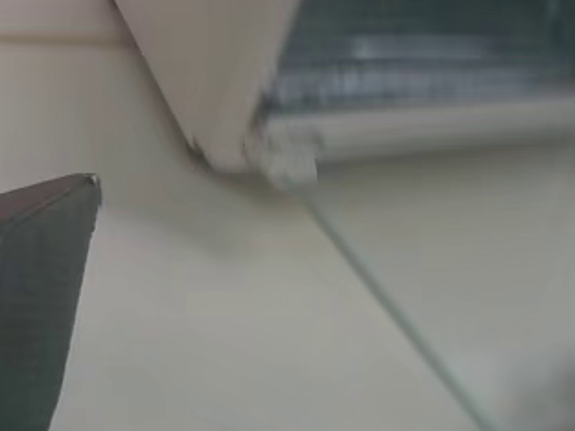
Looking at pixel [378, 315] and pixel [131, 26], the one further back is pixel [131, 26].
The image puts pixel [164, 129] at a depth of twenty-eight centimetres.
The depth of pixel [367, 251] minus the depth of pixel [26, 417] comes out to nineteen centimetres.
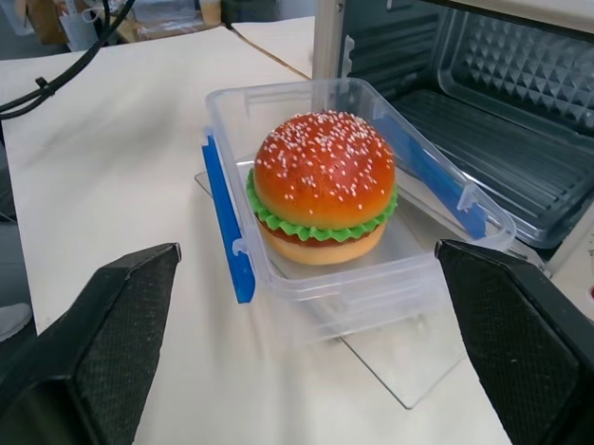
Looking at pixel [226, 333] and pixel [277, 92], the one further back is pixel [277, 92].
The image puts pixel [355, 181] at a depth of twenty-two centimetres.
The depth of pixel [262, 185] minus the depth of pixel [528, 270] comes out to sixteen centimetres.
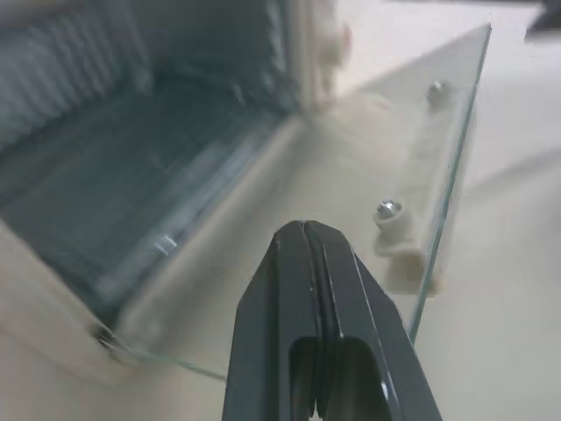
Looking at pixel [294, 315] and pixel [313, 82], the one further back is pixel [313, 82].
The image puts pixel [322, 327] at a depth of six centimetres.
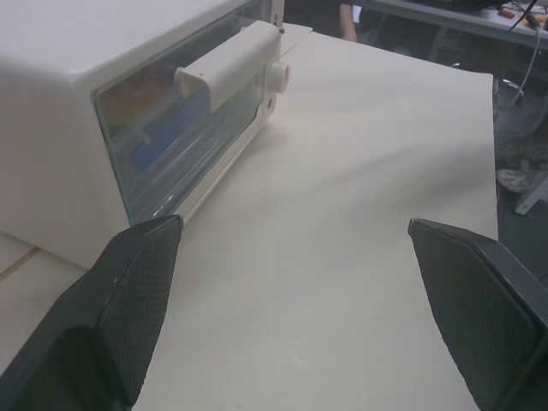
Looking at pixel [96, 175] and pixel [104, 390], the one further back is pixel [96, 175].
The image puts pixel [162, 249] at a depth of eight centimetres.
